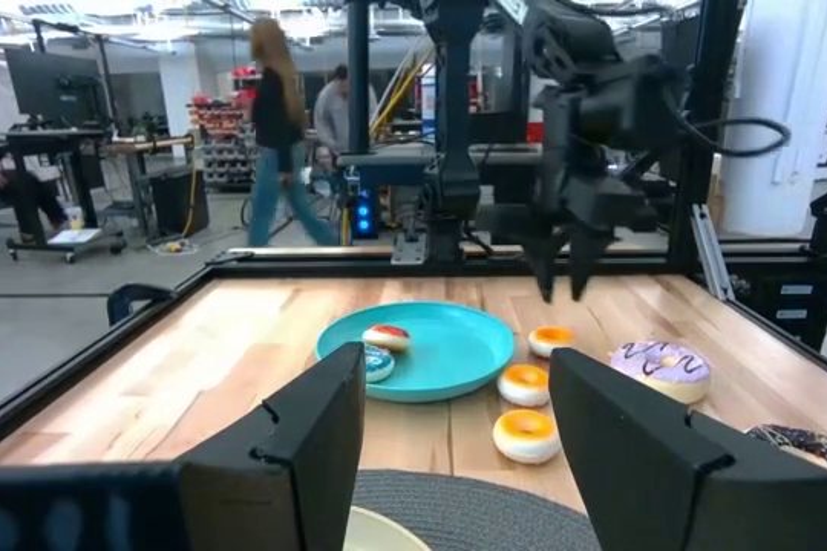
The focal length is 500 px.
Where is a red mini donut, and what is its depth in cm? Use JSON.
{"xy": [382, 335], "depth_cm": 47.6}
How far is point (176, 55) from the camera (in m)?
4.136
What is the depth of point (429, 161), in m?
0.692
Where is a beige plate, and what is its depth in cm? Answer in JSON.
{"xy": [372, 530], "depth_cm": 26.8}
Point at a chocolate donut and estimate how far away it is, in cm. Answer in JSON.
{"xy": [807, 444], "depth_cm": 30.6}
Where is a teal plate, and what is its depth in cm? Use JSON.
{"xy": [461, 351], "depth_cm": 48.8}
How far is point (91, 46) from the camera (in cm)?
392.3
